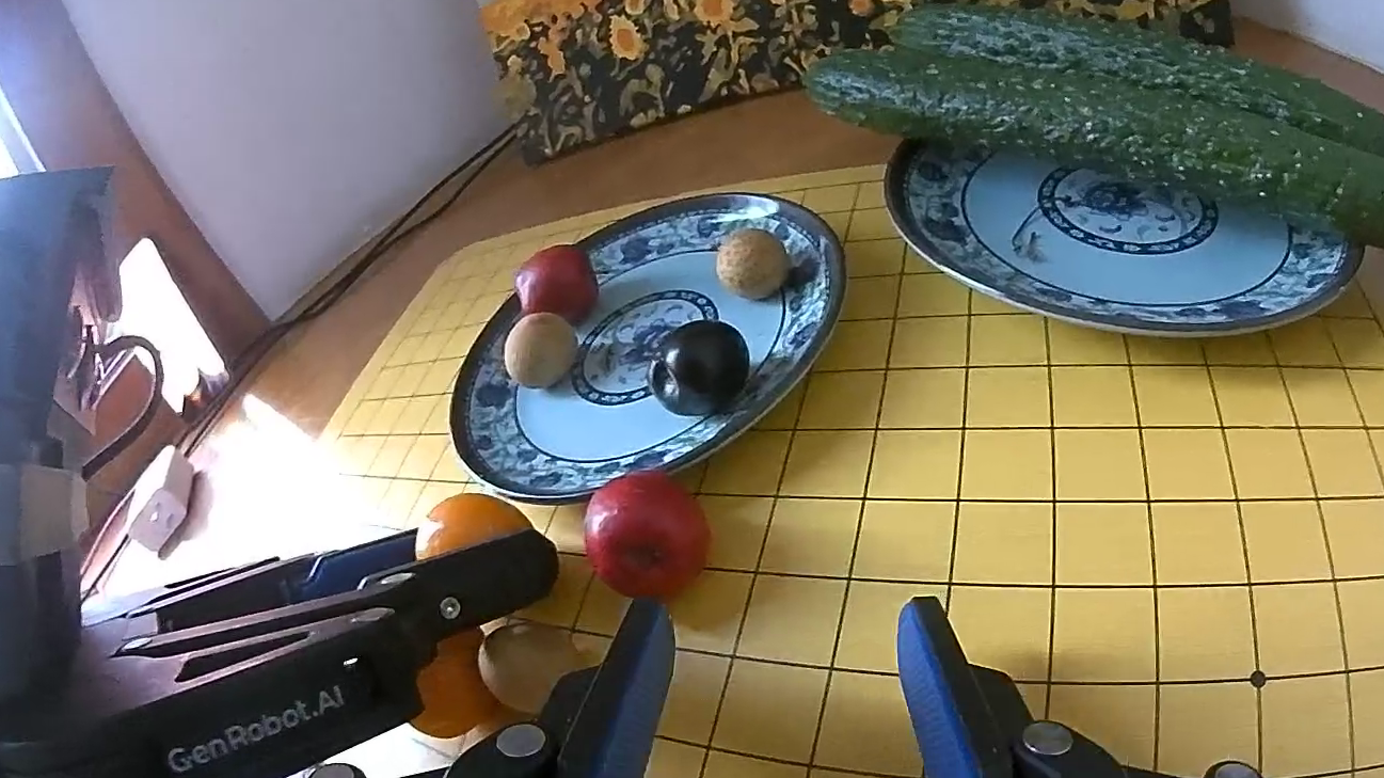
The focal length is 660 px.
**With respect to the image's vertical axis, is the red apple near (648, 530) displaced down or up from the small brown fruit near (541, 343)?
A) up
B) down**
B)

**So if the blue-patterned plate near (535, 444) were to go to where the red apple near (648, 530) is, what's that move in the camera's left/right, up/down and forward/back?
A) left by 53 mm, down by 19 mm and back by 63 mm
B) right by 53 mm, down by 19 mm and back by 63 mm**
B)

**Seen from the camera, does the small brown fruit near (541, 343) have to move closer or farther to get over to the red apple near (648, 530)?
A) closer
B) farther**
A)

